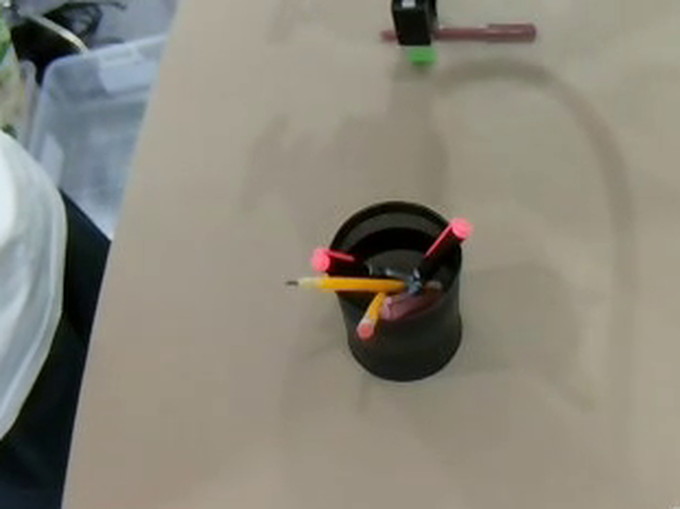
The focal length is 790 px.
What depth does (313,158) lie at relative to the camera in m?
0.657

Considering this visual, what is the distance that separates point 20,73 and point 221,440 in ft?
5.450

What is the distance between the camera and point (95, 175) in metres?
1.880

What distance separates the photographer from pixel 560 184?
2.008 ft

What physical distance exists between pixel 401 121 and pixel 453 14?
140 millimetres

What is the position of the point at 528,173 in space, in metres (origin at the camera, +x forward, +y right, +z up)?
(0.621, 0.149, 0.066)

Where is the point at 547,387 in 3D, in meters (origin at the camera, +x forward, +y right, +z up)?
(0.529, 0.142, -0.091)

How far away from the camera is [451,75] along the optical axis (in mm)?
685

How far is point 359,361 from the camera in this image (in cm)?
55.4

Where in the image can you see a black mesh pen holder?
(401, 322)

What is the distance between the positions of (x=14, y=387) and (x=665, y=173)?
24.03 inches

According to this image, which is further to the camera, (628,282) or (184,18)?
(184,18)

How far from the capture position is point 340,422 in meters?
0.538

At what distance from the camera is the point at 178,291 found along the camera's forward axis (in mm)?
610

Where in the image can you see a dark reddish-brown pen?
(473,31)

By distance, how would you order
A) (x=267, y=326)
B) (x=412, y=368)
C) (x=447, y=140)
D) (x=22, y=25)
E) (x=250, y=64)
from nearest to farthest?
(x=412, y=368) < (x=267, y=326) < (x=447, y=140) < (x=250, y=64) < (x=22, y=25)

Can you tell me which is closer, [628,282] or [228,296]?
[628,282]

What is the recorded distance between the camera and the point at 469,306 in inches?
22.41

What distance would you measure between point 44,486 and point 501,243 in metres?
0.548
